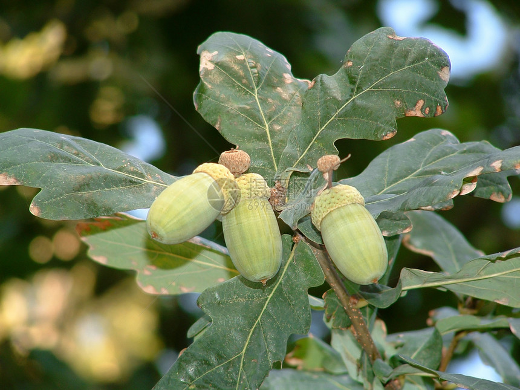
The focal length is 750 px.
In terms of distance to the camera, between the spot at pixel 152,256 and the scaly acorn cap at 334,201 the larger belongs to the spot at pixel 152,256.
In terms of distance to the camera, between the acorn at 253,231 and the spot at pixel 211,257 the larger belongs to the spot at pixel 211,257.
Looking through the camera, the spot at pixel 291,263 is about 22.8 cm away.
